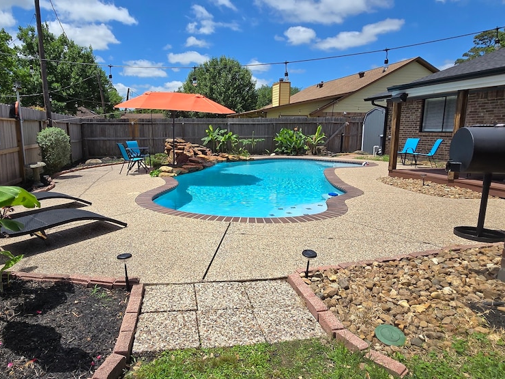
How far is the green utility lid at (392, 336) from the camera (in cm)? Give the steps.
Edges: (374, 330), (405, 339)
Physical size ≈ 23.1 cm
Apparent size = √((405 - 374)² + (339 - 330)²) = 32 px
Focal length ≈ 330 px
Distance from the camera = focal length · physical size / apparent size = 330 · 23.1 / 32 = 238.2 cm
